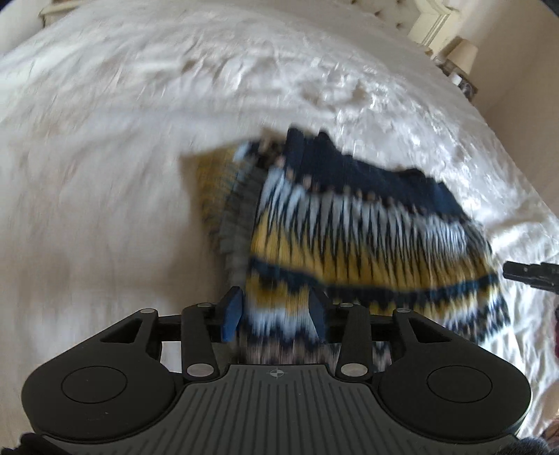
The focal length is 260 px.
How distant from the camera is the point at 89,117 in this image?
207 mm

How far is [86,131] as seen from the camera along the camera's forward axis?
0.649ft

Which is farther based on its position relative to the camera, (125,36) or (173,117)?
(125,36)

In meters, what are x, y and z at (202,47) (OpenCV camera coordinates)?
(-0.127, -0.323, 0.353)

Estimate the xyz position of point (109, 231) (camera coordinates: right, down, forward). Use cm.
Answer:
(-12.6, -0.2, 16.8)

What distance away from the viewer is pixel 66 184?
0.17 meters

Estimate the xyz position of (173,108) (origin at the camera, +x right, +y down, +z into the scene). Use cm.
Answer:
(-11.5, -13.9, 25.0)

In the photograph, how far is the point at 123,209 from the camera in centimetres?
18.0

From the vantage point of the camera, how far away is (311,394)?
0.172ft

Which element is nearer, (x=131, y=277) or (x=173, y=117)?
(x=131, y=277)

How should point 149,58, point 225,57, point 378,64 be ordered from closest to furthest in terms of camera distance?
point 149,58 → point 225,57 → point 378,64

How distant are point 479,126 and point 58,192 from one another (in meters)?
1.26

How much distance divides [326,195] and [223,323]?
0.571 feet

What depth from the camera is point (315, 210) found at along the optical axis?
22.4 cm

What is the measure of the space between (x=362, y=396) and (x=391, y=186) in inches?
11.70

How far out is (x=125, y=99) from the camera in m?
0.23

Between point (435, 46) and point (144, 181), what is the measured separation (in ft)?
6.39

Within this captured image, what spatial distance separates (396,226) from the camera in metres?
0.24

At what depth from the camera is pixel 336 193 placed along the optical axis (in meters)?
0.24

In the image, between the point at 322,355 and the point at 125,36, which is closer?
the point at 322,355

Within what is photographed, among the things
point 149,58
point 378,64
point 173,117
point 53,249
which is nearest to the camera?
point 53,249

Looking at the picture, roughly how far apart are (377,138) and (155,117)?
12.43 inches

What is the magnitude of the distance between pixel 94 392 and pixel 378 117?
0.49m
